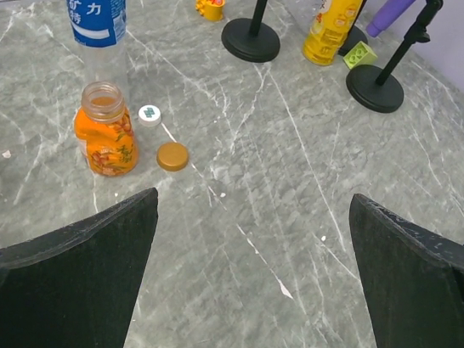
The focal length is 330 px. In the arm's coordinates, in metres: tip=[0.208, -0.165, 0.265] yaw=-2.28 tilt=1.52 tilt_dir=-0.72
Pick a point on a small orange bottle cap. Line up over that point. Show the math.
Small orange bottle cap: at (172, 155)
Spot straight below the gripper: (198, 314)
Error right in the picture ≈ -0.061 m
Error up in the picture ≈ 0.185 m
Picture right, in the arm's axes = (cos(yaw), sin(yaw)) = (cos(-2.28), sin(-2.28)) = (-0.651, -0.759)
Picture up, in the arm's axes = (-sin(yaw), cos(yaw)) = (0.759, -0.651)
Move = error right × picture right + error up × picture up = -0.061 × (-0.651, -0.759) + 0.185 × (0.759, -0.651) = (0.180, -0.074) m
Goal = tip + move = (0.208, -0.165) + (0.180, -0.074) = (0.388, -0.239) m
Length of the move = √(0.180² + (-0.074)²) = 0.195 m
Lined up before moving (within 0.02 m)? 0.195 ≥ 0.02, so no
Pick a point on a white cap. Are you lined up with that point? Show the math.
White cap: at (149, 113)
Spot straight below the gripper: (198, 314)
Error right in the picture ≈ -0.103 m
Error up in the picture ≈ 0.248 m
Picture right, in the arm's axes = (cos(yaw), sin(yaw)) = (cos(-2.28), sin(-2.28)) = (-0.651, -0.759)
Picture up, in the arm's axes = (-sin(yaw), cos(yaw)) = (0.759, -0.651)
Move = error right × picture right + error up × picture up = -0.103 × (-0.651, -0.759) + 0.248 × (0.759, -0.651) = (0.255, -0.083) m
Goal = tip + move = (0.208, -0.165) + (0.255, -0.083) = (0.463, -0.248) m
Length of the move = √(0.255² + (-0.083)²) = 0.268 m
Lined up (within 0.02 m)? 0.268 ≥ 0.02, so no
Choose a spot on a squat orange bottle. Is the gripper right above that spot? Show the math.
Squat orange bottle: at (104, 132)
Spot straight below the gripper: (198, 314)
Error right in the picture ≈ -0.127 m
Error up in the picture ≈ 0.151 m
Picture right, in the arm's axes = (cos(yaw), sin(yaw)) = (cos(-2.28), sin(-2.28)) = (-0.651, -0.759)
Picture up, in the arm's axes = (-sin(yaw), cos(yaw)) = (0.759, -0.651)
Move = error right × picture right + error up × picture up = -0.127 × (-0.651, -0.759) + 0.151 × (0.759, -0.651) = (0.197, -0.002) m
Goal = tip + move = (0.208, -0.165) + (0.197, -0.002) = (0.405, -0.167) m
Length of the move = √(0.197² + (-0.002)²) = 0.197 m
Lined up (within 0.02 m)? 0.197 ≥ 0.02, so no
